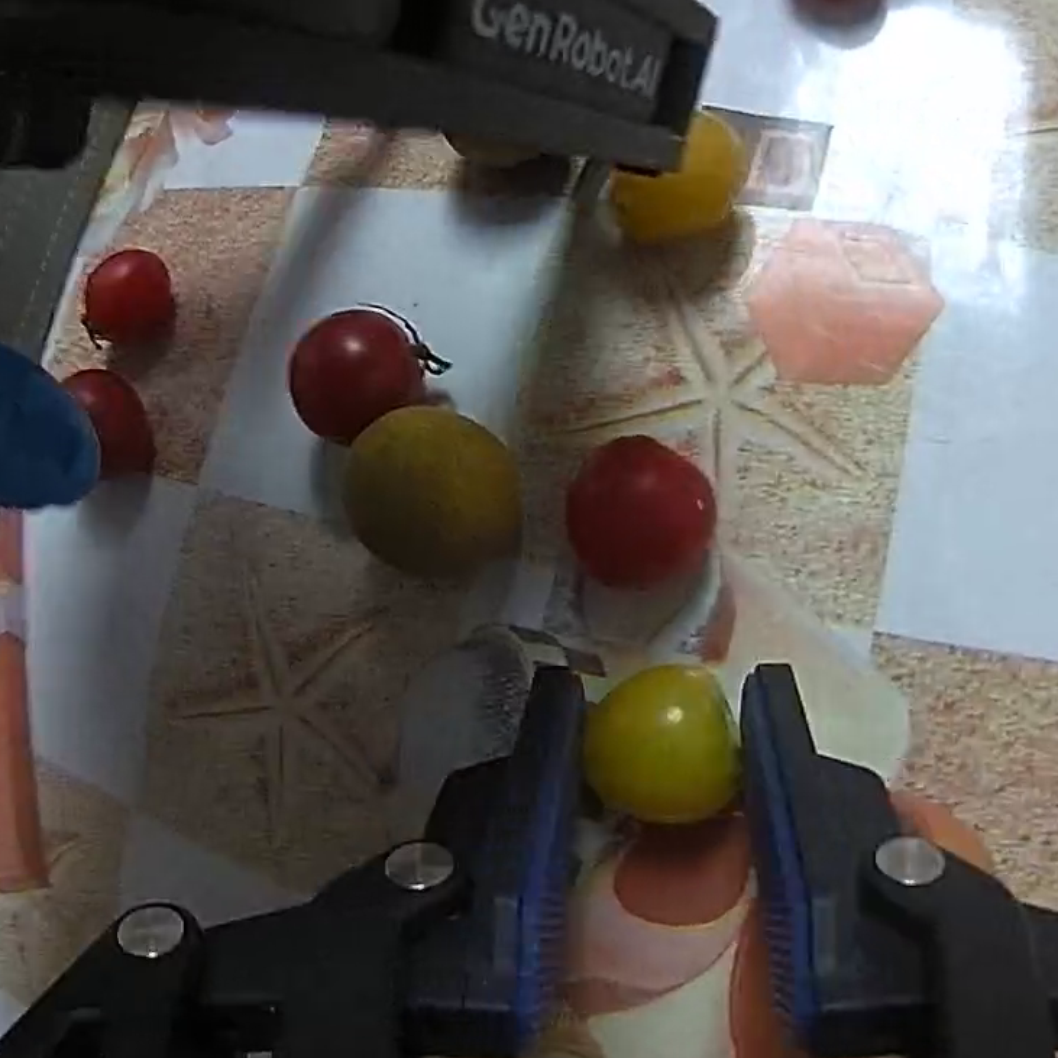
- What width must the gripper clear to close on the red tomato at x=643, y=513? Roughly is fine.
- Looks like 21 millimeters.
- Width across the tan round fruit at x=433, y=481, please. Roughly is fine.
- 26 millimeters or so.
- Need depth of the red tomato at x=643, y=513 from the camera. Roughly is fine.
- The red tomato at x=643, y=513 sits about 121 millimeters away.
